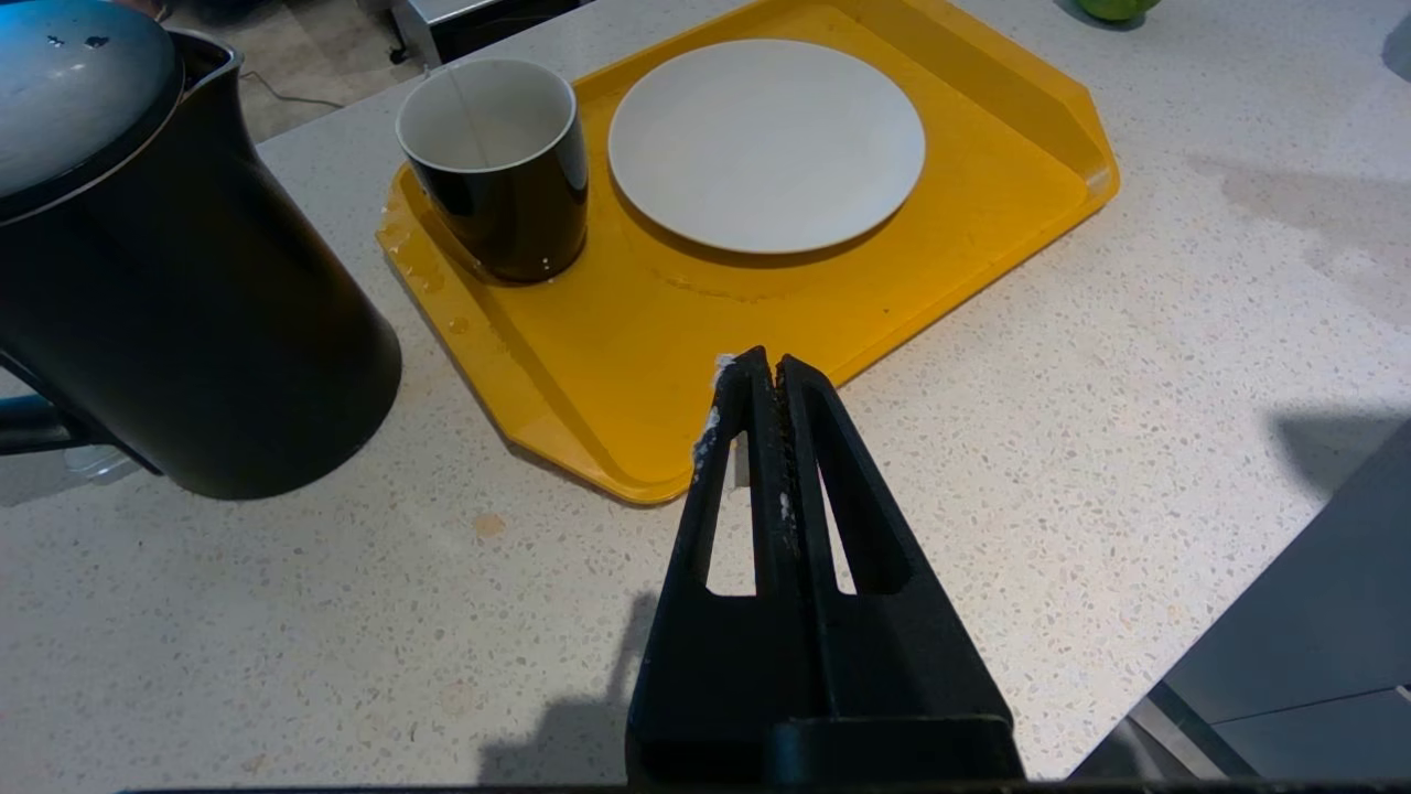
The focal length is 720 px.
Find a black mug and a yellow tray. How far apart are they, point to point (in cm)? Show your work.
Black mug: pixel (487, 119), depth ≈ 40.1 cm
Yellow tray: pixel (585, 351), depth ≈ 40.0 cm
Gap across the image ≈ 14.0 cm
Depth gap = 40.1 − 40.0 = 0.1 cm
Distance = √(gap across the image² + depth gap²) = √(14.0² + 0.1²) = 14.0 cm
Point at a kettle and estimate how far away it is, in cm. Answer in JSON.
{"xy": [198, 340], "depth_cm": 28.2}
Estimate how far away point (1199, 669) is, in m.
0.909
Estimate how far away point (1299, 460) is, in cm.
36.3
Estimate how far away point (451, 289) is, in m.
0.387
